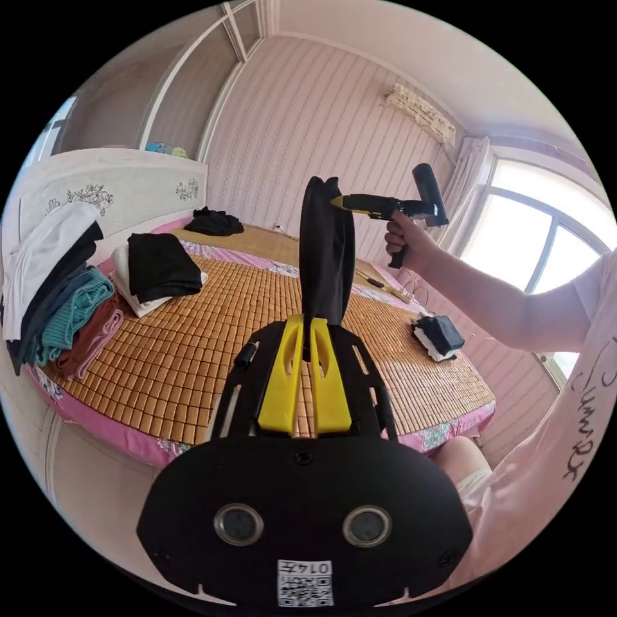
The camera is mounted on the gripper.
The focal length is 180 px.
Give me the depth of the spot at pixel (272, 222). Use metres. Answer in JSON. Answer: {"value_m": 1.63}
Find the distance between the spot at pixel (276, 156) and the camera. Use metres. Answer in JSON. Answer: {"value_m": 1.24}
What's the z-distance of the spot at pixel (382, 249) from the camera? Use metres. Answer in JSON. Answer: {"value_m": 1.98}
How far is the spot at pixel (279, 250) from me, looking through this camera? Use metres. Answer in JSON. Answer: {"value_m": 1.20}
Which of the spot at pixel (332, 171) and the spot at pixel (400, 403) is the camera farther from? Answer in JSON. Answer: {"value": "spot at pixel (332, 171)"}
